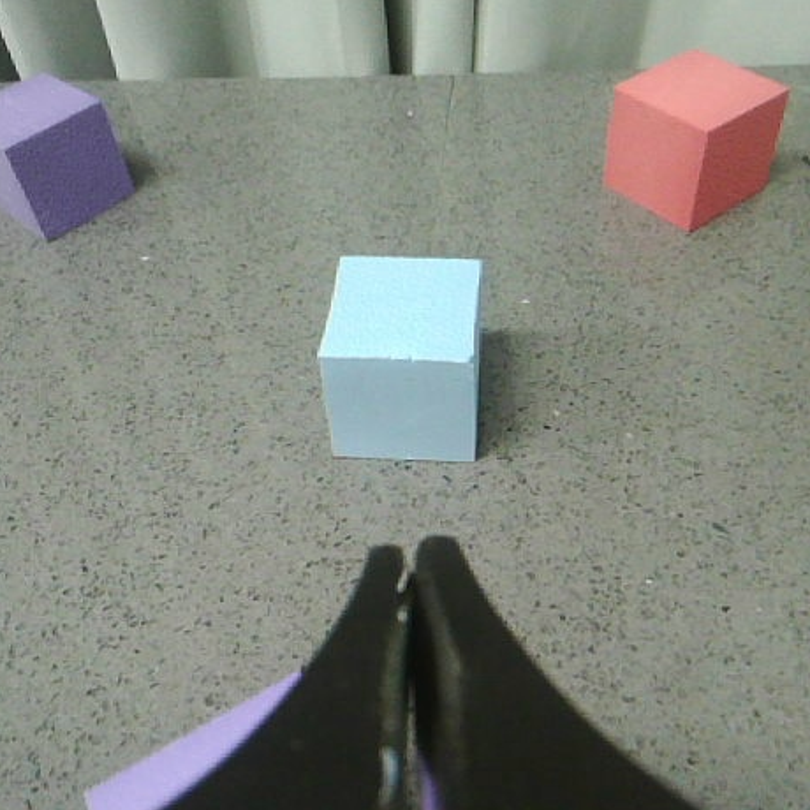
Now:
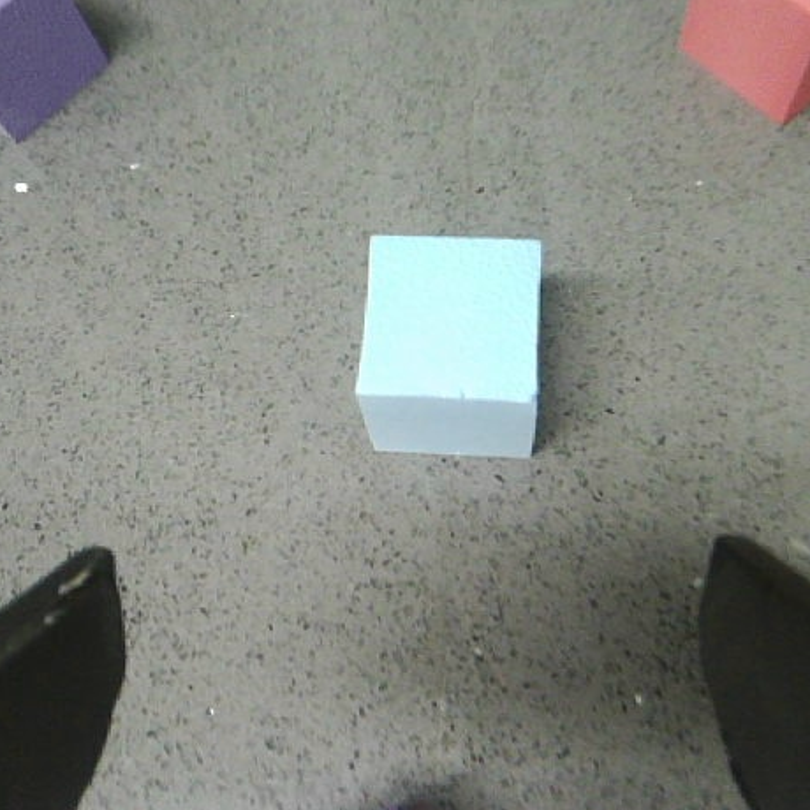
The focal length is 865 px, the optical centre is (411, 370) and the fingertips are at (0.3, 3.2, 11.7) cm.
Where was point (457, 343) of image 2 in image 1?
[407, 322]
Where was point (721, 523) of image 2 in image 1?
[647, 511]
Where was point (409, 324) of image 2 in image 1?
[367, 311]
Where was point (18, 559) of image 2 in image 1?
out of view
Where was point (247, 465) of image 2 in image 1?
[215, 469]
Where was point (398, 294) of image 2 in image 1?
[361, 293]
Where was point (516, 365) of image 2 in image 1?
[457, 337]
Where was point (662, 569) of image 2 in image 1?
[595, 547]
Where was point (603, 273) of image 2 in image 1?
[541, 330]
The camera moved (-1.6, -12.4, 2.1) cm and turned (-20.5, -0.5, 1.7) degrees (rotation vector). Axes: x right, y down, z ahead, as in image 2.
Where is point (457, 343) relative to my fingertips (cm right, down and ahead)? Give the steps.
In image 1: (407, 322)
Lens distortion: small
Corrected for the turn = (407, 322) rotated by (20.5, 0.5, -1.7) degrees = (408, -9)
Disparity in y = -9 - 343 = -352 px
Pixels from centre = -9 - 370 = -379 px
Depth = (focal length * move down - pixels from centre * move ahead) / disparity = (865 * (-12.4) - (-379) * 2.1) / (-352) = (-10726 - (-795.9)) / (-352) = -9930.1 / (-352) = 28.2 cm
Right of the camera = (x - centre x) * depth / focal length = (457 - 411) * 28.2 / 865 = 1.5 cm
Down from the camera = (y - centre y) * depth / focal length = (343 - 370) * 28.2 / 865 = -0.9 cm
From the fingertips = (right, down, depth) - fingertips = (1.5, -0.9, 28.2) - (0.3, 3.2, 11.7) = (1.2, -4.1, 16.5) cm
Would closing now pinch that exact spot? no
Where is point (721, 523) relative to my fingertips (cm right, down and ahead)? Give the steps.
In image 1: (647, 511)
Lens distortion: small
Corrected for the turn = (647, 511) rotated by (20.5, 0.5, -1.7) degrees = (657, 191)
Disparity in y = 191 - 523 = -332 px
Pixels from centre = 191 - 370 = -179 px
Depth = (focal length * move down - pixels from centre * move ahead) / disparity = (865 * (-12.4) - (-179) * 2.1) / (-332) = (-10726 - (-375.9)) / (-332) = -10350.1 / (-332) = 31.2 cm
Right of the camera = (x - centre x) * depth / focal length = (721 - 411) * 31.2 / 865 = 11.2 cm
Down from the camera = (y - centre y) * depth / focal length = (523 - 370) * 31.2 / 865 = 5.5 cm
From the fingertips = (right, down, depth) - fingertips = (11.2, 5.5, 31.2) - (0.3, 3.2, 11.7) = (10.9, 2.3, 19.5) cm
Would closing now pinch that exact spot? no
